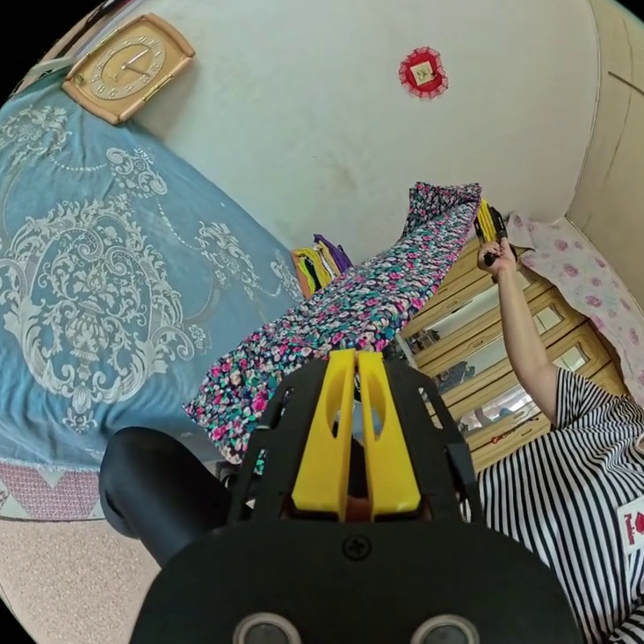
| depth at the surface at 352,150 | 1.21 meters |
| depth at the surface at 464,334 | 1.70 meters |
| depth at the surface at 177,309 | 0.56 meters |
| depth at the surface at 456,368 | 1.72 meters |
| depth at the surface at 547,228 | 1.51 meters |
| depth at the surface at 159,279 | 0.55 meters |
